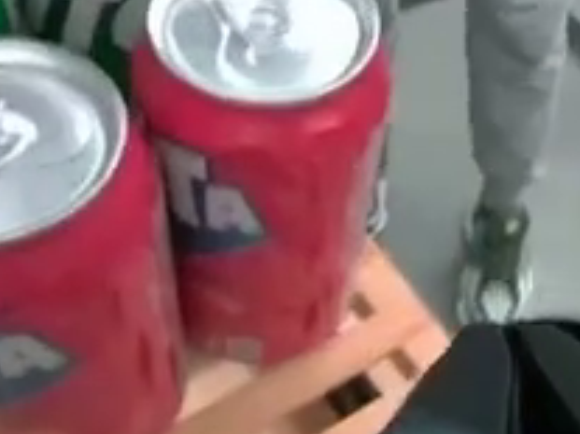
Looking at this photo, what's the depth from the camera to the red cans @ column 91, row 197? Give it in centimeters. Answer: Approx. 19 cm
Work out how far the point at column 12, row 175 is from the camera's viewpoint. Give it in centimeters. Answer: Approx. 19 cm
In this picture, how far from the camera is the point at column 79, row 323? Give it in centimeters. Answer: Approx. 20 cm
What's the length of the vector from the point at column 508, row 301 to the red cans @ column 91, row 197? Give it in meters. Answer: Approx. 1.37 m
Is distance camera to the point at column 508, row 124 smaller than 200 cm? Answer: Yes
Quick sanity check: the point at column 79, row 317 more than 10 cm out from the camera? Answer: Yes
